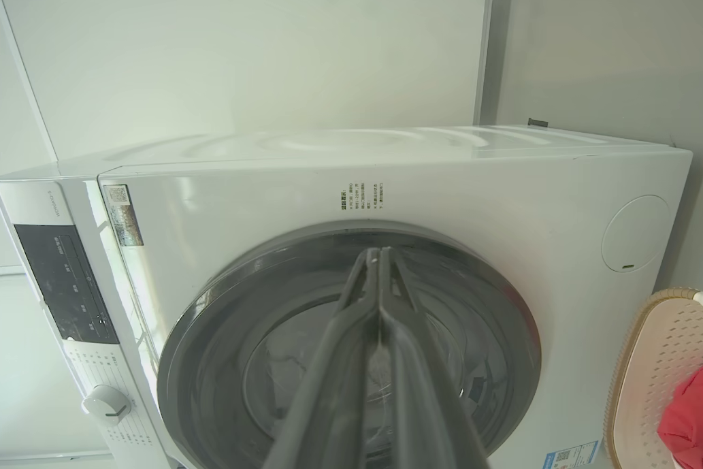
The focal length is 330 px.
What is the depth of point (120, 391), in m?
0.468
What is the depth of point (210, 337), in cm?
39.1
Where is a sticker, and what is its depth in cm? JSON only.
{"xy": [362, 195], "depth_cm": 37.5}
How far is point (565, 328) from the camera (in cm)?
50.0
